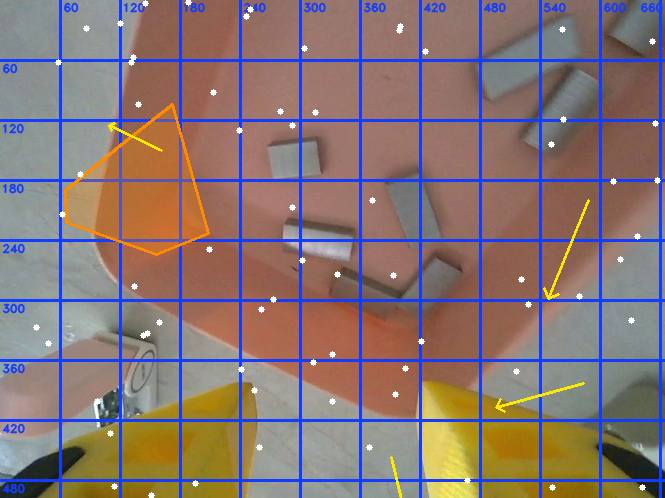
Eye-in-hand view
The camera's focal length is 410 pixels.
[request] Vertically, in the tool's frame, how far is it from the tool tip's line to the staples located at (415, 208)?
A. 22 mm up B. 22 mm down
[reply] A
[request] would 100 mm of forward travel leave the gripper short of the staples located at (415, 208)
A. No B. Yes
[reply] A
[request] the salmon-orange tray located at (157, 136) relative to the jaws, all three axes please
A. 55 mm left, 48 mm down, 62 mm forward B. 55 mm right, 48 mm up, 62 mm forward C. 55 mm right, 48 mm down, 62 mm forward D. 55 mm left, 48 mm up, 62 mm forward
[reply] D
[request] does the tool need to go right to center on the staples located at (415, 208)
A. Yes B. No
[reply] A
